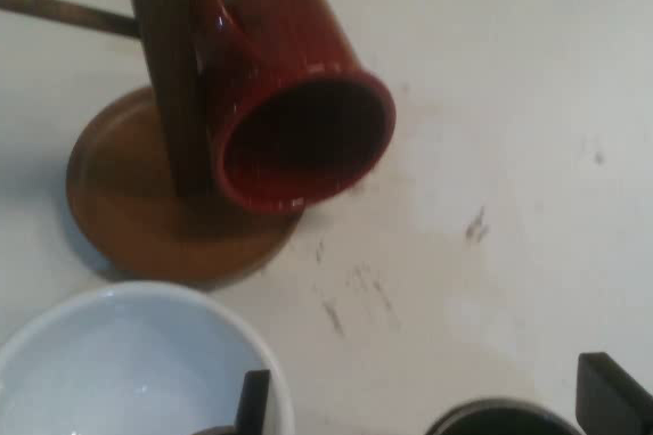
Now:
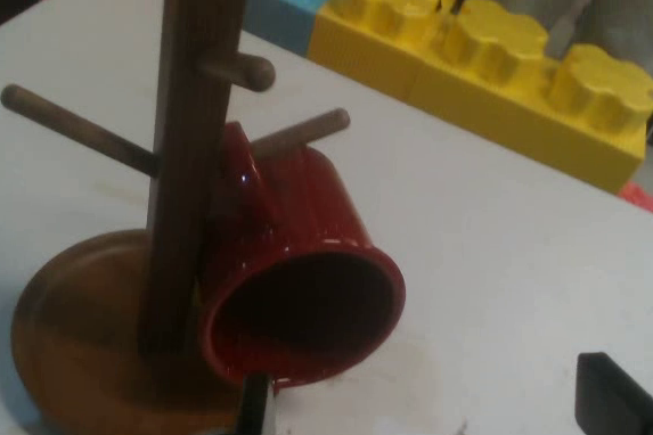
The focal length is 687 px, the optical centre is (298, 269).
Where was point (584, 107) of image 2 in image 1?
out of view
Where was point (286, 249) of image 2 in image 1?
[272, 86]
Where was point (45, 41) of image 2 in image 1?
out of view
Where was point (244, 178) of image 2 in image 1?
[221, 21]
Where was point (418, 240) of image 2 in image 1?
[431, 37]
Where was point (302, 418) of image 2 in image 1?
[331, 230]
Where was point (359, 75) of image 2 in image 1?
out of view
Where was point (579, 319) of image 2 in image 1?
[601, 88]
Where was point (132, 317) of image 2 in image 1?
[166, 166]
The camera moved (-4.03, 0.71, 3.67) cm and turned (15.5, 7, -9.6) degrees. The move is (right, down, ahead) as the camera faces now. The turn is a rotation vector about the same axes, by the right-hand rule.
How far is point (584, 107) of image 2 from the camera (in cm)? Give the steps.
Same point in image 1: out of view, so can't triangulate
Depth by eye ≈ 85.8 cm
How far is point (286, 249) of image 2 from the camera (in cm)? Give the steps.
Same point in image 1: (272, 86)
Lens distortion: small
Without the rotation = (272, 86) rotated by (-15.5, -7, 9.6) degrees = (204, 266)
Shift in x = 204 − 286 = -82 px
Pixels from centre = 204 − 298 = -94 px
Depth = (focal length × move right − pixels from centre × move ahead) ÷ shift = (687 × (-4.03) − (-94) × 3.67) ÷ (-82) = (-2768.61 − (-344.98)) ÷ (-82) = -2423.63 ÷ (-82) = 29.6 cm
